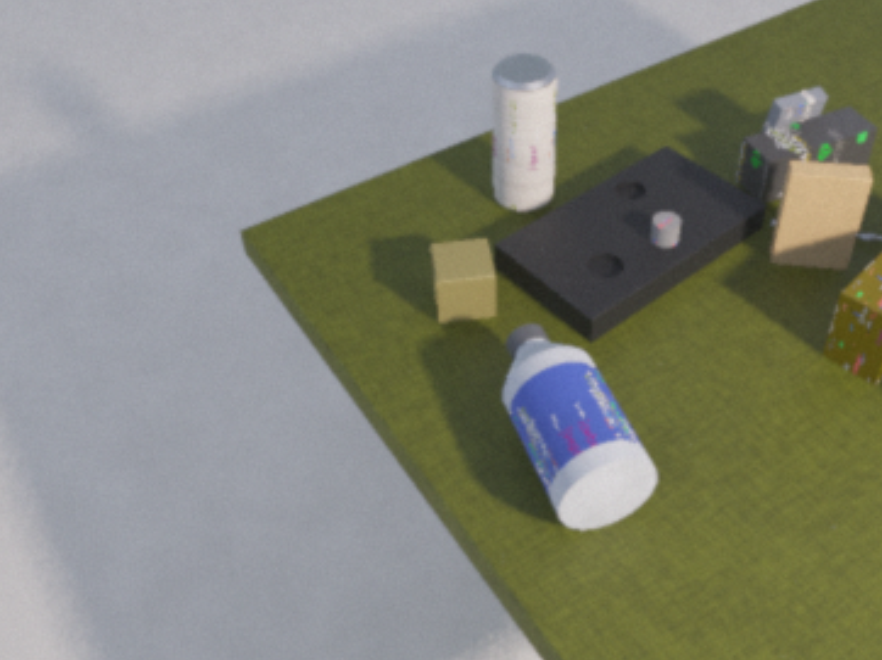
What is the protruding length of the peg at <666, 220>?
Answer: Roughly 0.8 inches.
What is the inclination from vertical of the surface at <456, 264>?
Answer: Roughly 90 deg.
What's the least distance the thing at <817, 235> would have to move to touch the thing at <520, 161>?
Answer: Roughly 7.6 inches.
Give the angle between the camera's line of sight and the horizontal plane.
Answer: Roughly 46 deg.
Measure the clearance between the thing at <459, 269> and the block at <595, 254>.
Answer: Roughly 0.5 inches.
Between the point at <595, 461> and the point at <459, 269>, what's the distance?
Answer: Roughly 8.6 inches.
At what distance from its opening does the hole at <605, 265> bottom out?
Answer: Roughly 0.3 inches.
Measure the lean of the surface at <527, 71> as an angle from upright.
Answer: Roughly 88 deg.
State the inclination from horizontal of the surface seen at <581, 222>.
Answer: Roughly 0 deg.
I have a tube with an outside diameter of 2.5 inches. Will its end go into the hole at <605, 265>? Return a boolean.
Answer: False
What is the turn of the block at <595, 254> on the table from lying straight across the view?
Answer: Roughly 38 deg.
